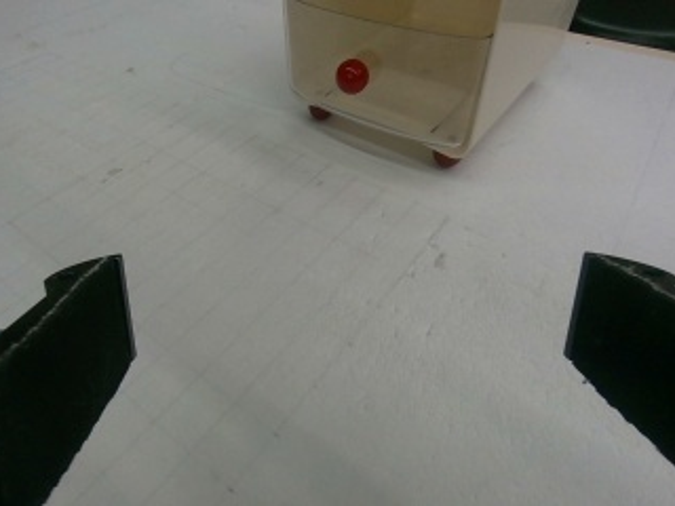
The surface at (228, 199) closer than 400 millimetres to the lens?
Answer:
yep
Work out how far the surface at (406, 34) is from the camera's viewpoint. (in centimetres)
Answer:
around 22 centimetres
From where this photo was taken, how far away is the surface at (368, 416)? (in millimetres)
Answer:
around 167 millimetres
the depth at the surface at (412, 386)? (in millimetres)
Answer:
around 176 millimetres
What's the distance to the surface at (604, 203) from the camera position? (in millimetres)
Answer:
around 251 millimetres
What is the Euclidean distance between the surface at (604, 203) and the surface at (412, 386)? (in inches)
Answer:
around 6 inches
